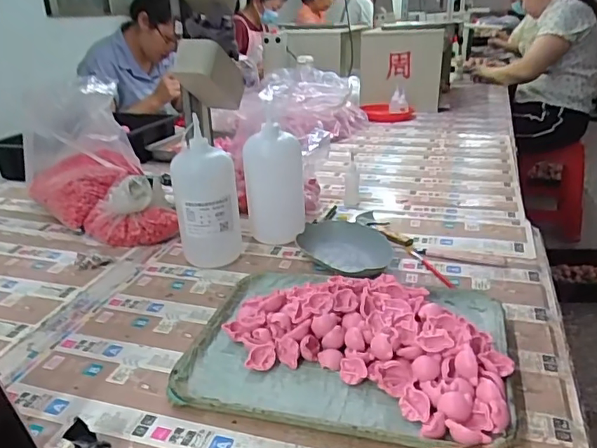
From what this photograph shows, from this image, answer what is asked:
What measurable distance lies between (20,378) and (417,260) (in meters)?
0.539

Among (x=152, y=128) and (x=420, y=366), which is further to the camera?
(x=152, y=128)

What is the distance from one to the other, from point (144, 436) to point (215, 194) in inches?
13.82

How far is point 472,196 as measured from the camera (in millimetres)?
1038

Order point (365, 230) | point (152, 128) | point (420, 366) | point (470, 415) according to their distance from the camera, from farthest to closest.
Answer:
point (152, 128), point (365, 230), point (420, 366), point (470, 415)

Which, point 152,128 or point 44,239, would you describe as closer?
point 44,239

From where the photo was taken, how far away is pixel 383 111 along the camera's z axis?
1.716 m

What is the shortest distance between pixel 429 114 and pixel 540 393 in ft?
4.354

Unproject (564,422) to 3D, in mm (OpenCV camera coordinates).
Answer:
(247, 184, 471)

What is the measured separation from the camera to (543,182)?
257.4cm

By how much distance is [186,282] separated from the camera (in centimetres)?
74.4

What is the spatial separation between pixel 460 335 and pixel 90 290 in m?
0.510

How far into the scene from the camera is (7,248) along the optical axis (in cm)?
86.3

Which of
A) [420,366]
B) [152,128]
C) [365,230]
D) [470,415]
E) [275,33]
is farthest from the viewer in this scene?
[275,33]

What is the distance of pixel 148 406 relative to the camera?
51.6 centimetres

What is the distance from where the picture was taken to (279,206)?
0.874 m

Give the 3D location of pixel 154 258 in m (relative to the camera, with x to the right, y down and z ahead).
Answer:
(-0.231, 0.056, 0.810)

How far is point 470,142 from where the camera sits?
1399 millimetres

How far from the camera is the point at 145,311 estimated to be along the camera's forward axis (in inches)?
26.64

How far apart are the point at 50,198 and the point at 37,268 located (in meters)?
0.166

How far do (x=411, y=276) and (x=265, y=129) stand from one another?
0.304 m

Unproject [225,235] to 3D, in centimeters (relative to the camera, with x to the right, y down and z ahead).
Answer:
(-10.9, 1.7, 76.2)

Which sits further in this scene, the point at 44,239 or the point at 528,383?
the point at 44,239
